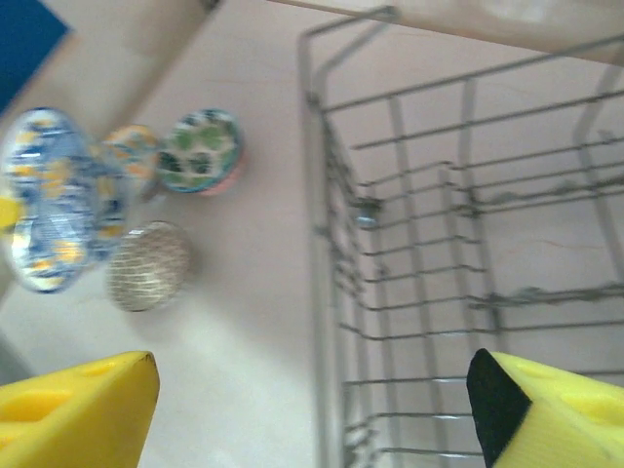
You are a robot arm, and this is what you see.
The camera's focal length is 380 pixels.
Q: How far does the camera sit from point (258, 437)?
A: 0.412m
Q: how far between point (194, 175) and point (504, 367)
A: 0.511m
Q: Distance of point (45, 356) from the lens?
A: 0.546m
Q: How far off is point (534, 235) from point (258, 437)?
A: 0.361m
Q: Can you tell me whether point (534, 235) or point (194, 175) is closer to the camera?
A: point (534, 235)
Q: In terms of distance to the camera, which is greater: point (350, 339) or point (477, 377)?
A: point (350, 339)
